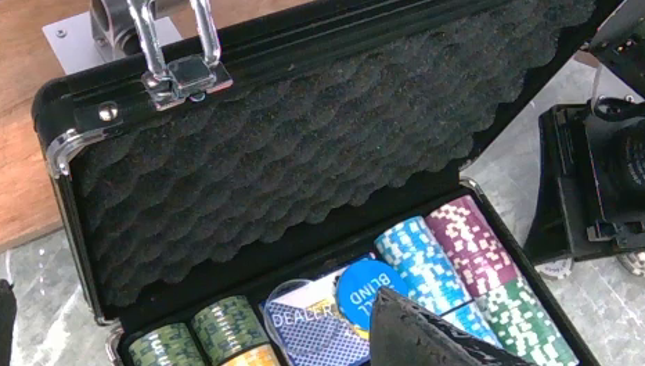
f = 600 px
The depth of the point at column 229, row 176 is 11.7 in.
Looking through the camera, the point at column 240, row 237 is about 14.8 in away.
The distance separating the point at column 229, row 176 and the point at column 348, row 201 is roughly 5.7 in.
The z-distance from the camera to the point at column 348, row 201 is 16.8 in.
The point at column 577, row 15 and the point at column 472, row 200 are 6.8 in apart.
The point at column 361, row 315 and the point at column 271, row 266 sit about 2.7 in from each other.
